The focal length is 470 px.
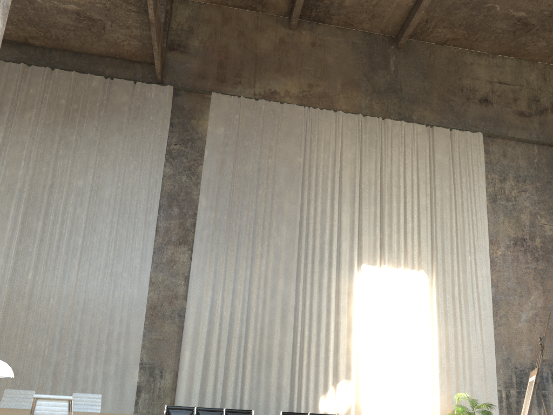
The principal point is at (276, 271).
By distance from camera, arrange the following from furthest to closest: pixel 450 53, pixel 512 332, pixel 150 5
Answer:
pixel 450 53 > pixel 512 332 > pixel 150 5

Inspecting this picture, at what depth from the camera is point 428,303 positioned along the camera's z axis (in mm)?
12006

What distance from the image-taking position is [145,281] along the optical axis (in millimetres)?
10948

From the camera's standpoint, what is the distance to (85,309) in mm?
10535

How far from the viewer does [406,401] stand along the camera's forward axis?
1133 centimetres

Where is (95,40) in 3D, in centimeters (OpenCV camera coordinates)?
(-446, -570, 1173)

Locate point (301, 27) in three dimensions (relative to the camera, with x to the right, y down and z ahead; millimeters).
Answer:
(715, -6941, 13516)

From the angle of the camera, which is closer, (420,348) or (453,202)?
(420,348)

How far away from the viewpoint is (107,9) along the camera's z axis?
1073 centimetres

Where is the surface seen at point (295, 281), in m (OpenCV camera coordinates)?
(0.47, 0.25, 11.57)

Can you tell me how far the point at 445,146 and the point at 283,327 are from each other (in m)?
6.90

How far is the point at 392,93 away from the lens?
532 inches

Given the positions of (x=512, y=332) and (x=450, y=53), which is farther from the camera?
(x=450, y=53)

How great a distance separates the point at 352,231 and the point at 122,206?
18.6 feet

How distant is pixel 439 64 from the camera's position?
46.0 ft

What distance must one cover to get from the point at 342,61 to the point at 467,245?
20.4 feet

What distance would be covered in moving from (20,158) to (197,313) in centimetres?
553

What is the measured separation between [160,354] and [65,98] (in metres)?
6.69

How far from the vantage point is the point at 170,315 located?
1100cm

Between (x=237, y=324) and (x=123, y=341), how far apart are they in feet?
8.45

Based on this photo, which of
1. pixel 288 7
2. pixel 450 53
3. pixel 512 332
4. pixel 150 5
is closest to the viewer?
pixel 150 5

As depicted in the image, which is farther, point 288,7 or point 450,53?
point 450,53

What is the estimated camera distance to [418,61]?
1393 cm
